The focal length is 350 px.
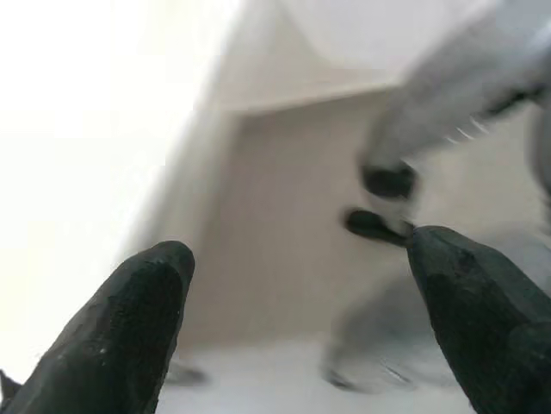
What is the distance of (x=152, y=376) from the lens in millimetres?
73

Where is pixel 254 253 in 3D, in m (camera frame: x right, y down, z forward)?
(-0.063, 0.110, 0.863)

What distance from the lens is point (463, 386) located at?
7.7 cm

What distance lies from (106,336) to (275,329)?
0.802 m

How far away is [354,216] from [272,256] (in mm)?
216

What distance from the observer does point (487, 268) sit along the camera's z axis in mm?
71

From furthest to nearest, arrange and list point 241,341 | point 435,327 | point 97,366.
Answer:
point 241,341 → point 435,327 → point 97,366

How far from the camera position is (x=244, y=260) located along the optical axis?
86.3cm

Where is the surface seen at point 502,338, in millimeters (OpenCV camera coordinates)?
(40, 23, 64)

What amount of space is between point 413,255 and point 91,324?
7.8cm

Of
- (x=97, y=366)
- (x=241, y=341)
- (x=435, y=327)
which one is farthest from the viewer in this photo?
(x=241, y=341)

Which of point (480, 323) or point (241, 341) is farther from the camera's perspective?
point (241, 341)

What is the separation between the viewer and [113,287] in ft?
0.238

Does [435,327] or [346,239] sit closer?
[435,327]

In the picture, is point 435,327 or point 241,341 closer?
point 435,327

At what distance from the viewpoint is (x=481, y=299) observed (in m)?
0.068

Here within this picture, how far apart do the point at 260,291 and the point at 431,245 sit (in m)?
0.783

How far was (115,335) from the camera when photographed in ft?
0.207

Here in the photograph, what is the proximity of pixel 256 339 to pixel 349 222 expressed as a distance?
1.128 feet

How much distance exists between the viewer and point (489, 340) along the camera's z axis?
0.067 metres

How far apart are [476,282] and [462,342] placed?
0.047 feet

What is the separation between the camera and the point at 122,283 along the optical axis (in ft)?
0.243

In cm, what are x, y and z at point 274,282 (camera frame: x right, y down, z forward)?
(-1.5, 17.7, 84.4)
